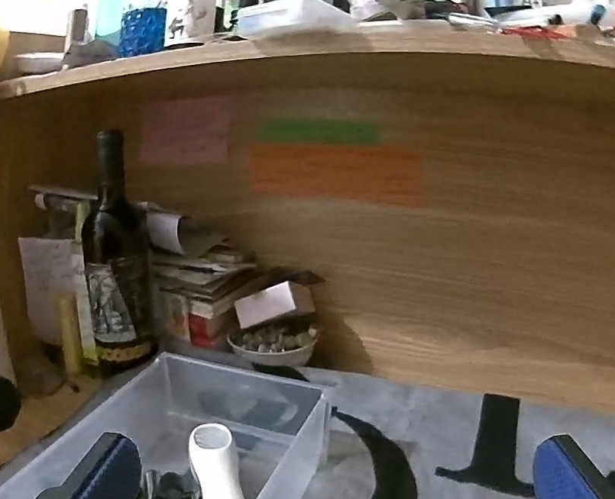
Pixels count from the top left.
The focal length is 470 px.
measured depth of point 331,30	301 mm
measured depth of point 237,258	578 mm
point 386,104 depth (from camera)	509 mm
point 535,368-point 235,57 closer to camera	Point 235,57
which nearer point 94,370 vs point 183,415	Point 183,415
